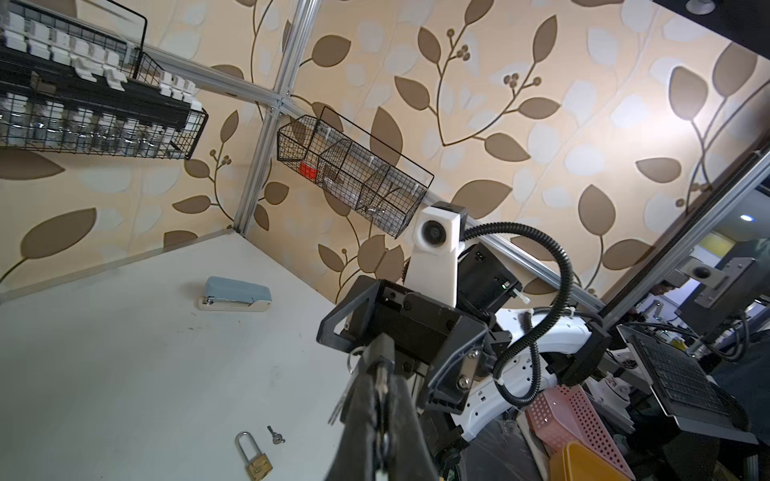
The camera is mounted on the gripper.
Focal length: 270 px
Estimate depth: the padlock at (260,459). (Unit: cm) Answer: ~42.7 cm
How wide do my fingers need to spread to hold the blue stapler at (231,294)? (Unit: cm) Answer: ~7.1 cm
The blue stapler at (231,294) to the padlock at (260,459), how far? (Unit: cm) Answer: ~31.6 cm
